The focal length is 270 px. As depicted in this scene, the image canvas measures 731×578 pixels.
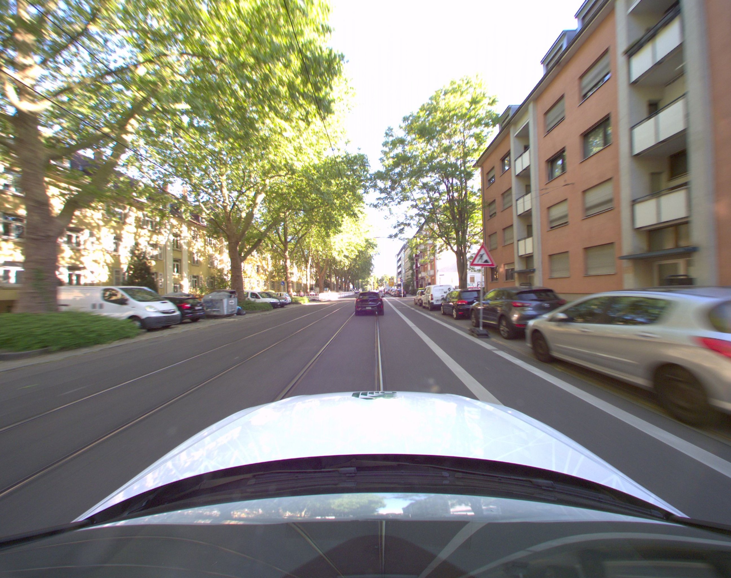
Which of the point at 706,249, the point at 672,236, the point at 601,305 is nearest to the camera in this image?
the point at 601,305

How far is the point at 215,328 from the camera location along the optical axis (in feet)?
41.0

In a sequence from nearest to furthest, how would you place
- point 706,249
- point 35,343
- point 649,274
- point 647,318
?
point 647,318
point 35,343
point 706,249
point 649,274

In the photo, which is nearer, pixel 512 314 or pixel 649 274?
pixel 512 314

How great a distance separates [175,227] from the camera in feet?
102

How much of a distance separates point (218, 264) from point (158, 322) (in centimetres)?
3148

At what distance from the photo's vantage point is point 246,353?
6999mm

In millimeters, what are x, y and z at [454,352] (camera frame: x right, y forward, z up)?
(2003, 6508, -1536)

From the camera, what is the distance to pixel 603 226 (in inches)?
501

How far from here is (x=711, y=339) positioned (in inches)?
115

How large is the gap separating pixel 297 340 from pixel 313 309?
47.0ft

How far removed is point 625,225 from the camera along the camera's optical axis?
11.3 m

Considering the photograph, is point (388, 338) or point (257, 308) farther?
point (257, 308)

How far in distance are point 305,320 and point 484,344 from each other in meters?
9.33

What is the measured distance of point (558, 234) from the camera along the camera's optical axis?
15.8 meters

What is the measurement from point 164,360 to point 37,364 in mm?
3287

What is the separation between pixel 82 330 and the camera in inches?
321

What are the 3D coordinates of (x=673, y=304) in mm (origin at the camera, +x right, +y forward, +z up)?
(3686, 3329, -206)

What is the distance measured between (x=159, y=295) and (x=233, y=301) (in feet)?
15.4

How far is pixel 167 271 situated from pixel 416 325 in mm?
30378

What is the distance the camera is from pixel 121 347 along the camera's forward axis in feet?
28.3

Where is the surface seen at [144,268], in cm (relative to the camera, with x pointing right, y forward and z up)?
(-1933, 2340, 159)

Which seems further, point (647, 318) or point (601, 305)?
point (601, 305)
